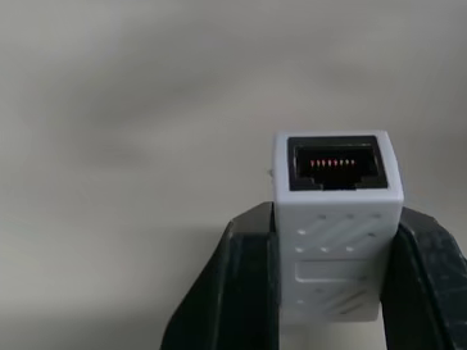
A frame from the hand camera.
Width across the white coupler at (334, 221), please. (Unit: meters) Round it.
0.02
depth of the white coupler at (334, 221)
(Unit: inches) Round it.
3
